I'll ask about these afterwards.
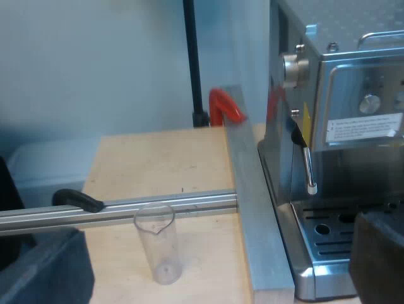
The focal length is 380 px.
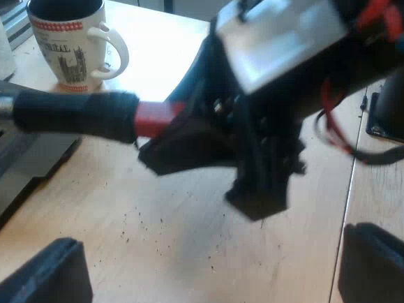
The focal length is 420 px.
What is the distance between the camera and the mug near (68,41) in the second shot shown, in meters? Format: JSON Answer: {"estimate_m": 0.454}
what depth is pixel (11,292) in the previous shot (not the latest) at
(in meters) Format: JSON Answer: {"estimate_m": 0.082}
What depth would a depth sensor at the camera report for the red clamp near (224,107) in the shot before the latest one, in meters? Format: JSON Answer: {"estimate_m": 0.828}
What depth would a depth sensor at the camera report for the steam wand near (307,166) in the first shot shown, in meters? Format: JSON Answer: {"estimate_m": 0.521}
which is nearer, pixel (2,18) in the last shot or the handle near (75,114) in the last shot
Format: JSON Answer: {"estimate": "handle near (75,114) in the last shot"}
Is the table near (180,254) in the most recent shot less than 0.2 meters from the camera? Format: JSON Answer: {"estimate": false}
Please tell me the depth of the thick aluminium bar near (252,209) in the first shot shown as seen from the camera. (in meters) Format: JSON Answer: {"estimate_m": 0.567}
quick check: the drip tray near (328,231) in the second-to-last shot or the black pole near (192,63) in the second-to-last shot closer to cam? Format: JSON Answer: {"estimate": "drip tray"}
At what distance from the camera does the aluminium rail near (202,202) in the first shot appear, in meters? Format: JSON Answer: {"estimate_m": 0.623}
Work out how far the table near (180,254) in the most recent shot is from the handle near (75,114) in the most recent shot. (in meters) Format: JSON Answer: {"estimate_m": 0.166}
